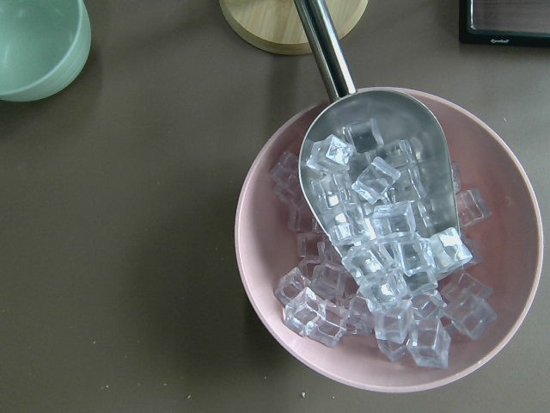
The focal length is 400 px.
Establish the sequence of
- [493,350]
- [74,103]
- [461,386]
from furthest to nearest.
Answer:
1. [74,103]
2. [461,386]
3. [493,350]

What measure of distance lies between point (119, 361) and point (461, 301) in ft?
0.939

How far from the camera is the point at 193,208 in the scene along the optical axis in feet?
1.207

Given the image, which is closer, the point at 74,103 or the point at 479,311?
the point at 479,311

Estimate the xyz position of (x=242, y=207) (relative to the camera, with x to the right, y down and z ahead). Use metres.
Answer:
(-0.022, 0.002, 0.267)

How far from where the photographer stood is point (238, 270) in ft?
1.170

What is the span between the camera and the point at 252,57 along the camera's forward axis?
1.275 ft

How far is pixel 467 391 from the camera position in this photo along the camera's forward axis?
13.02 inches

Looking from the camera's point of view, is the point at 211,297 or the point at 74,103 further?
the point at 74,103

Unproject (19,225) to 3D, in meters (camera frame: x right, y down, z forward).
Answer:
(-0.243, 0.019, 0.375)

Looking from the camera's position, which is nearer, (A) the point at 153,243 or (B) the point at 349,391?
(B) the point at 349,391

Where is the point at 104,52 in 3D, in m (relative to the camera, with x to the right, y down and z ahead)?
(-0.172, -0.154, 0.399)

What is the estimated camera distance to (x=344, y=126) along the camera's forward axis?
27.0 centimetres

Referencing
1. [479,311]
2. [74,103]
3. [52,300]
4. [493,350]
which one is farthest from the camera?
[74,103]

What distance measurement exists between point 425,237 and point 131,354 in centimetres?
26.7

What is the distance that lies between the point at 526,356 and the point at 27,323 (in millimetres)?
437

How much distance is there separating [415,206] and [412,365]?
0.107 meters

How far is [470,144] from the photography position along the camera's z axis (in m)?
0.285

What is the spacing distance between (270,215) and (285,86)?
0.461 feet

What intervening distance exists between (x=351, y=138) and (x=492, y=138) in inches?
3.67

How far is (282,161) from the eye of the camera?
298mm

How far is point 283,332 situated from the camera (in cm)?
26.6

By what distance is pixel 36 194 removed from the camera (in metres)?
0.379
